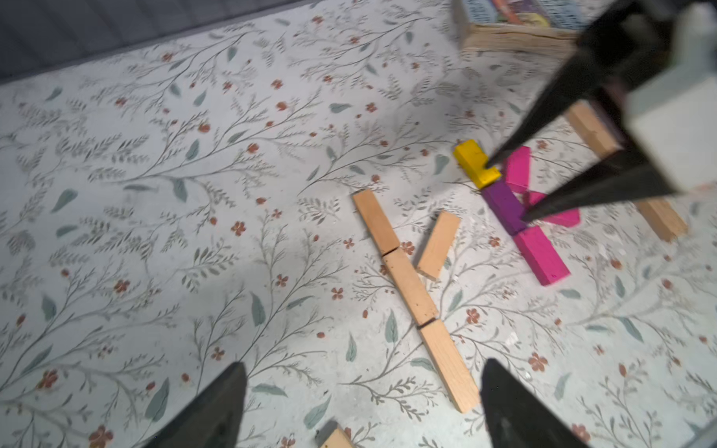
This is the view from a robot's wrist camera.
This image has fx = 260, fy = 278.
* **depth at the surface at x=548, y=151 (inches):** 14.1
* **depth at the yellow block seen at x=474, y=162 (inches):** 13.1
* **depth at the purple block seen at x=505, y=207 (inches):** 12.3
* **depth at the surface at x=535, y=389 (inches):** 10.1
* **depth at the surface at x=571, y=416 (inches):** 9.8
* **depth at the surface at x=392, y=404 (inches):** 9.8
